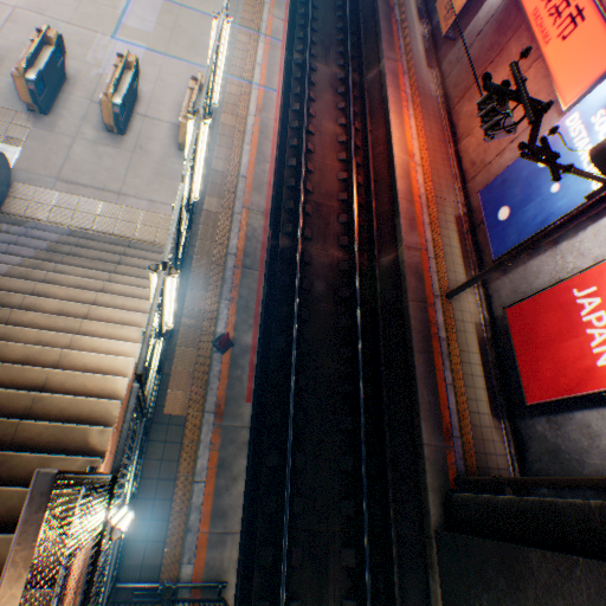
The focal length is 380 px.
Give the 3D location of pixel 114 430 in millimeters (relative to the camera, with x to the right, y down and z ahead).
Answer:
(-2424, 1621, 4811)

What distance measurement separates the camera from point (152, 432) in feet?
25.8

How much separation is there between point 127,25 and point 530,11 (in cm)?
1337

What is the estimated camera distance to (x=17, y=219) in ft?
27.3

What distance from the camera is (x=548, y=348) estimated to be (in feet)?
30.7

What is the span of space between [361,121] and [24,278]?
14.6m

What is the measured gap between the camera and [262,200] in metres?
11.2

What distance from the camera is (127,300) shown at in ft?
22.8

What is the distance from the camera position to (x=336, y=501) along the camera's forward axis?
386 inches

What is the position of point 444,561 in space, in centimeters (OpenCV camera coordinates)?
(307, 564, 865)

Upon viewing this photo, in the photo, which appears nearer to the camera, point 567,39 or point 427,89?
point 567,39

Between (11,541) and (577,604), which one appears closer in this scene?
(11,541)

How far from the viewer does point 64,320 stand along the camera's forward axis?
19.8ft

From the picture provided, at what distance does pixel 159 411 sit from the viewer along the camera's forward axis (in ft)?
26.5

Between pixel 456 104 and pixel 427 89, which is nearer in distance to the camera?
pixel 456 104

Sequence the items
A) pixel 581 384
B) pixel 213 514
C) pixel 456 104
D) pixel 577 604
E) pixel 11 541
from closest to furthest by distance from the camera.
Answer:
pixel 11 541
pixel 577 604
pixel 213 514
pixel 581 384
pixel 456 104

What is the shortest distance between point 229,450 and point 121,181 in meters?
7.40

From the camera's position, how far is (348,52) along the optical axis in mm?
17473

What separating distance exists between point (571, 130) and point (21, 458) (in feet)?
41.9

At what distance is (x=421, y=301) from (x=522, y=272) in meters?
2.90

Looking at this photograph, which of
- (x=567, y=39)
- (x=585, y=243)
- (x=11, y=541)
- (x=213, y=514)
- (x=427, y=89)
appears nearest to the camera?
(x=11, y=541)

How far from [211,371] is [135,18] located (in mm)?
12548

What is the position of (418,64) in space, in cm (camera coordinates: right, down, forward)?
(530, -1105, 1734)
